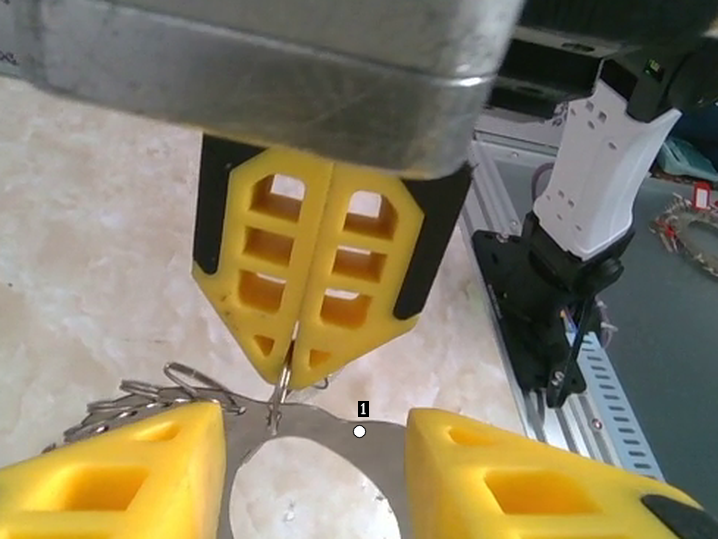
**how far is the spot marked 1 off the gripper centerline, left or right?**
1.2 cm right.

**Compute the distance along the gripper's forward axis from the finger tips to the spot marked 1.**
About 4.9 cm.

